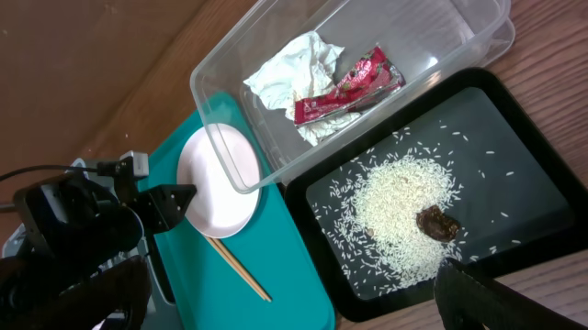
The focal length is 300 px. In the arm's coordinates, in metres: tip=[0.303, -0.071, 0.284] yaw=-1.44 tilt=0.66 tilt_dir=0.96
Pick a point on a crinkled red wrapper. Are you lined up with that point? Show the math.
Crinkled red wrapper: at (374, 77)
Where the gripper would land if lowered vertically: (415, 195)
Gap right in the picture ≈ -0.044 m
Gap up in the picture ≈ 0.138 m
Picture right, in the arm's axes = (cos(yaw), sin(yaw)) = (cos(-1.44), sin(-1.44)) = (0.130, -0.991)
Picture up, in the arm's axes = (-sin(yaw), cos(yaw)) = (0.991, 0.130)
Move = gap right × picture right + gap up × picture up = -0.044 × (0.130, -0.991) + 0.138 × (0.991, 0.130) = (0.131, 0.062) m
Target = tip + move = (0.303, -0.071) + (0.131, 0.062) = (0.434, -0.009) m
Length of the move = √(0.131² + 0.062²) = 0.145 m
Lined up (within 0.02 m)? 0.145 ≥ 0.02, so no
